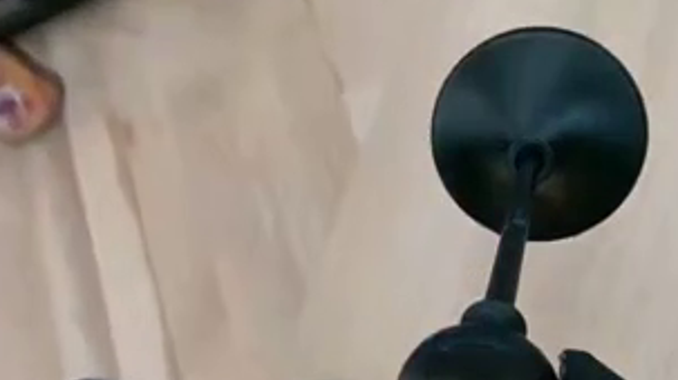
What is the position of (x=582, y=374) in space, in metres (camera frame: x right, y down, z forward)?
(0.031, 0.024, 0.088)

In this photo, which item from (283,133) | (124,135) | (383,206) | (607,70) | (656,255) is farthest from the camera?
(124,135)

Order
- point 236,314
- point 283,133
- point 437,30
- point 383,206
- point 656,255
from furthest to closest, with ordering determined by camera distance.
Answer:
point 283,133
point 236,314
point 437,30
point 383,206
point 656,255

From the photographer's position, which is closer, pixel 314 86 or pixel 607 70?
pixel 607 70

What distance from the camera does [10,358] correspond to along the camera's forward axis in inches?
24.29

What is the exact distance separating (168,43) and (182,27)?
1.8 cm

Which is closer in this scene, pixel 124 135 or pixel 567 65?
pixel 567 65

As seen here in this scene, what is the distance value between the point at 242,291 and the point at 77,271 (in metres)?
0.15

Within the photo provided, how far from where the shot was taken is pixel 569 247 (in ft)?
1.12

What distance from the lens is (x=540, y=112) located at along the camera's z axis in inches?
6.14

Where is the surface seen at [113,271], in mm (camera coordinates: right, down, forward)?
(-178, 67, 614)

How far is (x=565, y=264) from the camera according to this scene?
0.34 meters

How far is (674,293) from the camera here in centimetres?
31.4

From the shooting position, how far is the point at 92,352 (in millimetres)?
592

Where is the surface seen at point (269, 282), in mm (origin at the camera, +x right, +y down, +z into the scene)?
(-50, 71, 560)

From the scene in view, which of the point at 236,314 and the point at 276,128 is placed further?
the point at 276,128

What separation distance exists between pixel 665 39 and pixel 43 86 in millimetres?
527

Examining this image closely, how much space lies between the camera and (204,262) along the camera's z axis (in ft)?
1.93

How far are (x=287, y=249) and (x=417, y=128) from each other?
20.2 centimetres

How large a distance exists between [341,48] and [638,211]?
13.48 inches

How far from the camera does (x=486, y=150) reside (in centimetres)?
16.0

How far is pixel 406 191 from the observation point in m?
0.39

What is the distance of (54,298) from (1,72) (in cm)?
18.7
